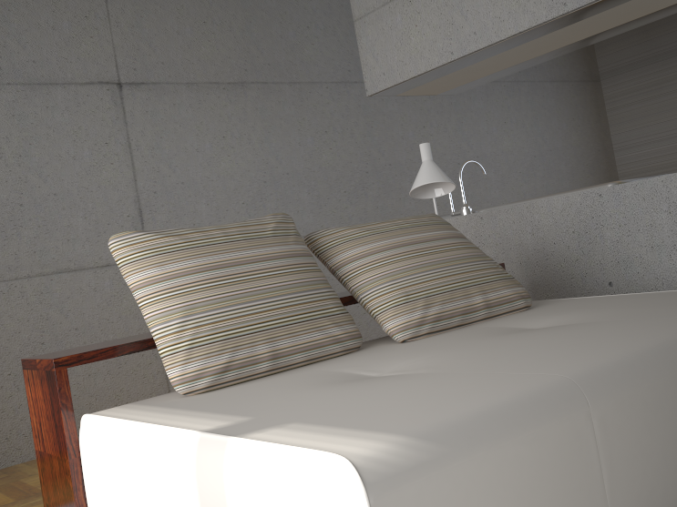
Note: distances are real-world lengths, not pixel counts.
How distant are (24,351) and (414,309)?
2896mm

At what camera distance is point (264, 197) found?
20.0ft

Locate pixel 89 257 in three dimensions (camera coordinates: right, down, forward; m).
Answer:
(-1.61, 0.02, 5.29)

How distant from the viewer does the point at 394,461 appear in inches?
61.4

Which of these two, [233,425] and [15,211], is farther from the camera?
[15,211]

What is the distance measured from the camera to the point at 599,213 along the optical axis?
421 centimetres

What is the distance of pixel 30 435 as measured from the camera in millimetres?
4982

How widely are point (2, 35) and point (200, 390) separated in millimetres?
3438

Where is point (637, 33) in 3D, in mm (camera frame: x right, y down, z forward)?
(3154, -2326, 8292)

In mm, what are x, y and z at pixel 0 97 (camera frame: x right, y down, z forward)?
(-2101, -972, 5062)

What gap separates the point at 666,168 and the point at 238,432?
7.41 meters

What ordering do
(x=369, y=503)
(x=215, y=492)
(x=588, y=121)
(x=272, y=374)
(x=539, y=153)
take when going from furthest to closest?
1. (x=588, y=121)
2. (x=539, y=153)
3. (x=272, y=374)
4. (x=215, y=492)
5. (x=369, y=503)

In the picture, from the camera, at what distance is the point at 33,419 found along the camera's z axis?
305cm

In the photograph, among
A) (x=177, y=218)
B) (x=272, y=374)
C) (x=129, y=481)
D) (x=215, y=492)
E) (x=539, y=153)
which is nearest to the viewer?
(x=215, y=492)

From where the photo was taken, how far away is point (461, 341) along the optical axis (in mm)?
2854

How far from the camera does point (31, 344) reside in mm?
5032

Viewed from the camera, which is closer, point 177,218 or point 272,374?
point 272,374

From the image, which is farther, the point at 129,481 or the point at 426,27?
the point at 426,27

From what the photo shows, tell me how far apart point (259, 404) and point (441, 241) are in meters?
1.48

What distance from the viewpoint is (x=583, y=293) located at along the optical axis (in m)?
4.36

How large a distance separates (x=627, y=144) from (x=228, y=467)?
7.69 metres

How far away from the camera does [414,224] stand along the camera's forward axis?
3611mm

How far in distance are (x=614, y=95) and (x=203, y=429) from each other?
302 inches
